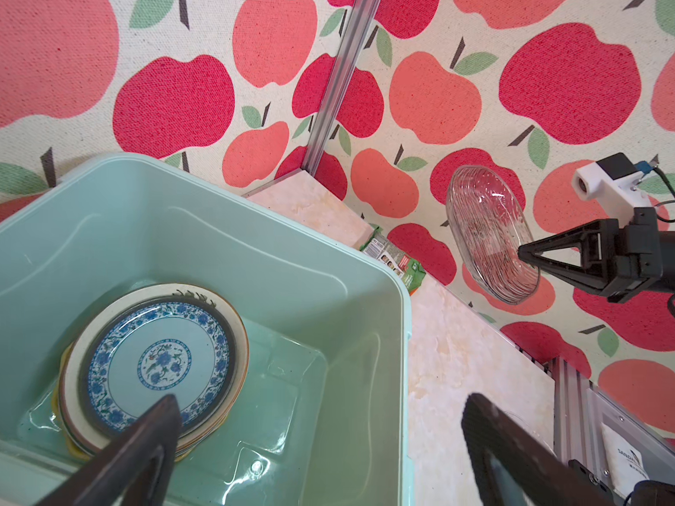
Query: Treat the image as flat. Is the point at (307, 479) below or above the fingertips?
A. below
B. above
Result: A. below
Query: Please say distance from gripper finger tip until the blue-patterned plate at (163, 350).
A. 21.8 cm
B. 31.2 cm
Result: B. 31.2 cm
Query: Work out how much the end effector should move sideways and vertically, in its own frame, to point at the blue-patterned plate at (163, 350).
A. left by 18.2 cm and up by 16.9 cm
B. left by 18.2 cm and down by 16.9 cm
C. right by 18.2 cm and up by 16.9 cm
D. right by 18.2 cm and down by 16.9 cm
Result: B. left by 18.2 cm and down by 16.9 cm
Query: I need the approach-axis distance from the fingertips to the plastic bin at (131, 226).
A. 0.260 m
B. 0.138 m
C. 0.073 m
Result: A. 0.260 m
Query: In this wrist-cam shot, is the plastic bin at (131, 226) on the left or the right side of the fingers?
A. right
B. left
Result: B. left
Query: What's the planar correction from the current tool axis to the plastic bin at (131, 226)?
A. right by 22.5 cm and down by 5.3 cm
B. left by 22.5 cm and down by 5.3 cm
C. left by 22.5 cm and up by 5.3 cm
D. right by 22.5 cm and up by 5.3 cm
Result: B. left by 22.5 cm and down by 5.3 cm
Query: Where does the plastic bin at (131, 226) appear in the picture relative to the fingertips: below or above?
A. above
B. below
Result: A. above
